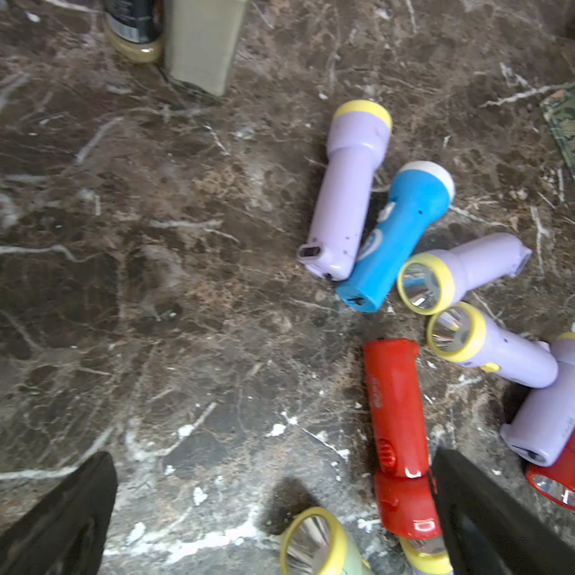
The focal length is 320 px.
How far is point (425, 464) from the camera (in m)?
0.22
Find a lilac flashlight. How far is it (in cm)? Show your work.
Pixel: (362, 122)
Opposite edges: (322, 183), (370, 196)
Size in the image = sqrt((370 - 322)^2 + (196 - 183)^2) = 50 px
Physical size ≈ 3.6 cm
Distance = focal length * physical size / size in the image = 320 * 3.6 / 50 = 23.0 cm
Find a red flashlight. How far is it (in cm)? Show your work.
Pixel: (400, 484)
Opposite edges: (375, 443), (425, 437)
Size in the image = sqrt((425 - 375)^2 + (443 - 437)^2) = 50 px
Physical size ≈ 3.4 cm
Distance = focal length * physical size / size in the image = 320 * 3.4 / 50 = 21.8 cm
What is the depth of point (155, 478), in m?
0.20
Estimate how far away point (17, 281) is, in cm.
18.5
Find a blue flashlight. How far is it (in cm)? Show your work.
Pixel: (422, 188)
Opposite edges: (346, 304), (439, 165)
Size in the image = sqrt((439 - 346)^2 + (304 - 165)^2) = 167 px
Physical size ≈ 12.0 cm
Distance = focal length * physical size / size in the image = 320 * 12.0 / 167 = 23.0 cm
